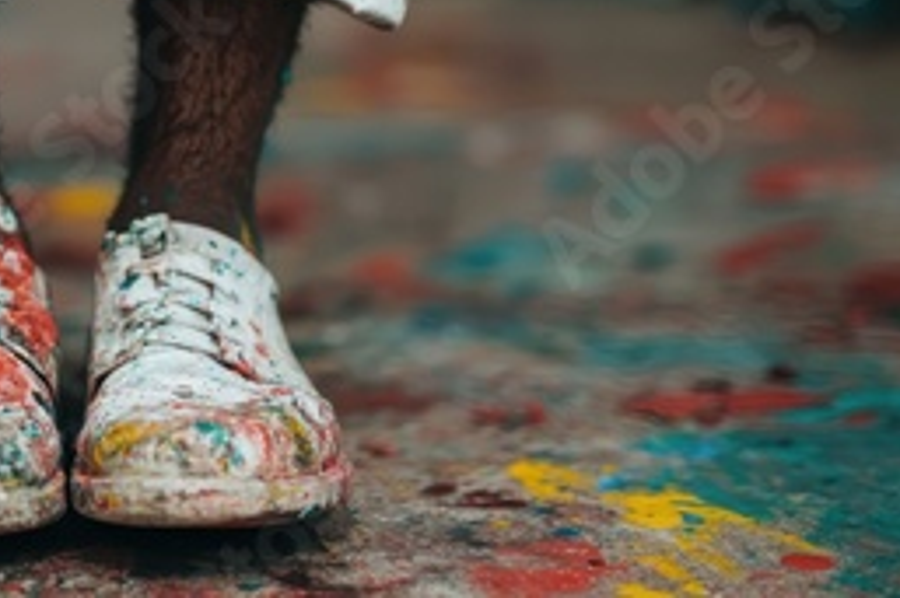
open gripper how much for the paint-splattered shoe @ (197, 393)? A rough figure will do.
0.1 meters
